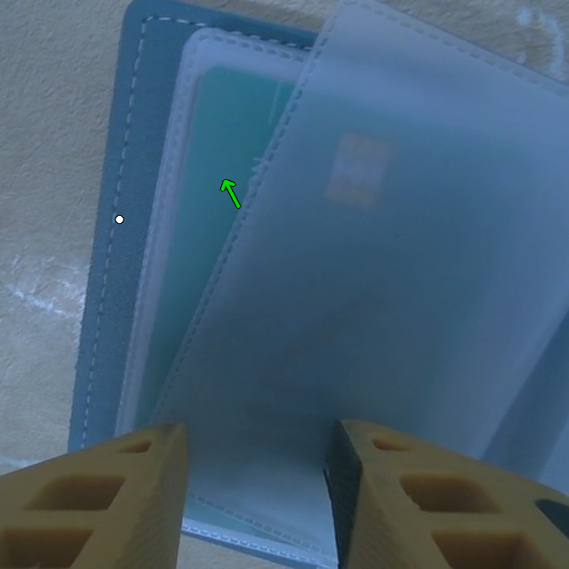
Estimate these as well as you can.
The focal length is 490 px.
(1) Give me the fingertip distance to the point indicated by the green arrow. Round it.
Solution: 5 cm.
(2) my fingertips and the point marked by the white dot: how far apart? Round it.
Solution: 5 cm.
